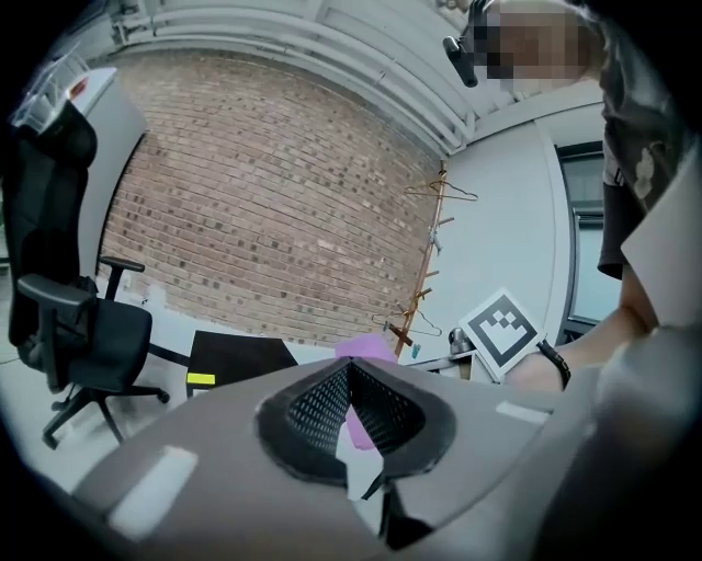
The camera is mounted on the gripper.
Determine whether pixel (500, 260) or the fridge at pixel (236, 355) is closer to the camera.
The fridge at pixel (236, 355)

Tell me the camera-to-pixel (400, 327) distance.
Approximately 1466 millimeters

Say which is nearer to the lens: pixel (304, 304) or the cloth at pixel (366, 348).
The cloth at pixel (366, 348)

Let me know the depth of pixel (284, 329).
Approximately 1055 millimeters

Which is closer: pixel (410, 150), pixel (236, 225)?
Pixel (236, 225)

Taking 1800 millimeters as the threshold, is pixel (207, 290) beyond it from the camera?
No

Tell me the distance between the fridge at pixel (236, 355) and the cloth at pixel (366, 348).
Approximately 588 millimeters

